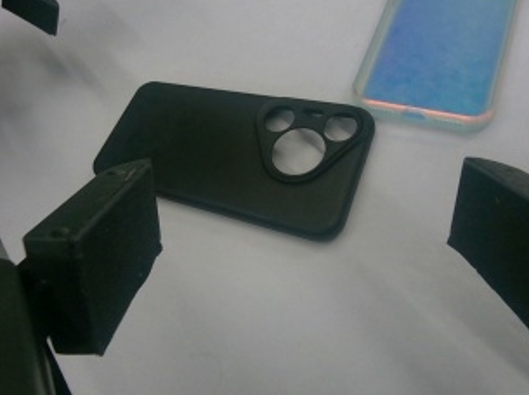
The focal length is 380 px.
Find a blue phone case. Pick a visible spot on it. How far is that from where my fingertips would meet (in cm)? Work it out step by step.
Where the fingertips would meet: pixel (308, 208), depth ~ 11.2 cm
Blue phone case: pixel (439, 45), depth ~ 22.1 cm
Ahead = object depth - fingertip depth = 22.1 - 11.2 = 10.9 cm
Right of the fingertips ~ 8.6 cm
Down from the fingertips ~ -9.0 cm
Distance = sqrt(ahead**2 + right**2 + down**2) = sqrt(10.9**2 + 8.6**2 + (-9.0)**2) = 16.5 cm
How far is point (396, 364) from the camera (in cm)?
15.2
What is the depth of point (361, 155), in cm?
19.0
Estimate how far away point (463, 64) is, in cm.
20.9
